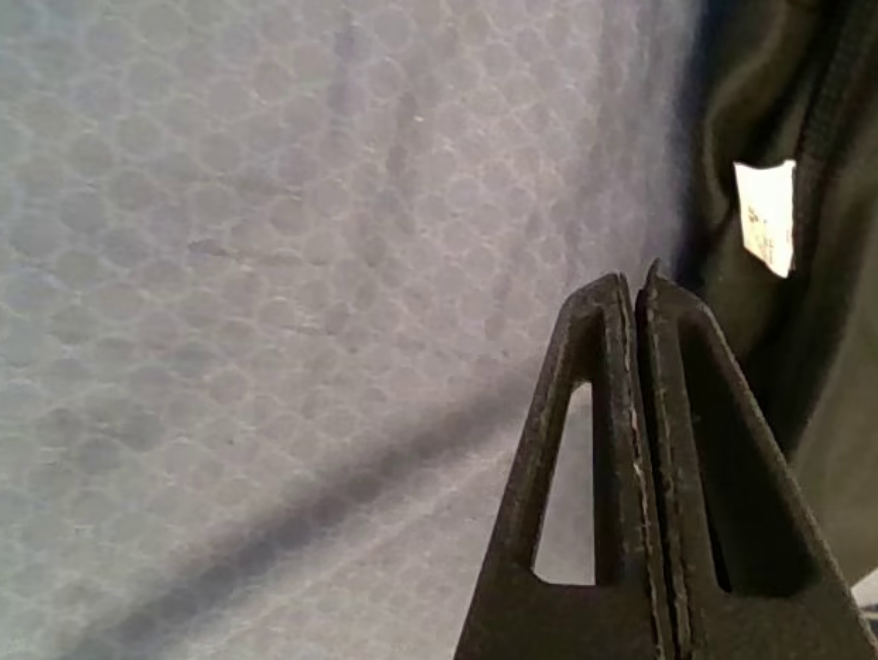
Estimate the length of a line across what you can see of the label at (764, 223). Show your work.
True size: about 2.3 cm
Endpoints: (764, 170), (764, 264)
Apparent size = 264 - 170 = 94 px
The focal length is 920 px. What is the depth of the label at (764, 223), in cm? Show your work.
Depth = focal length * true size / apparent size = 920 * 2.3 / 94 = 22.5 cm
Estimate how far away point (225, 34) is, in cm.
15.6
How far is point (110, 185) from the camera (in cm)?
15.0
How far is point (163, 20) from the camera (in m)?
0.149
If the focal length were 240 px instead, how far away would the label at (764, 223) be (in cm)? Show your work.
Depth = focal length * true size / apparent size = 240 * 2.3 / 94 = 5.9 cm
